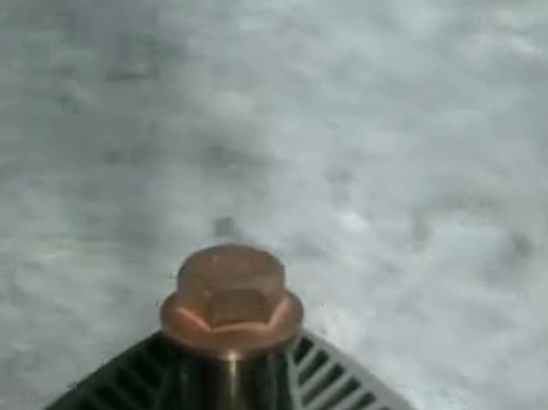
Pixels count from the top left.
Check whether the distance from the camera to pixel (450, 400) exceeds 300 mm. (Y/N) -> N
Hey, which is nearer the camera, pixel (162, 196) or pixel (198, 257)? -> Pixel (198, 257) is closer to the camera.
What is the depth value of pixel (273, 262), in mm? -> I'd say 123 mm.
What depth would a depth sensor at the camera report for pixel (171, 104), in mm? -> 179 mm or so.
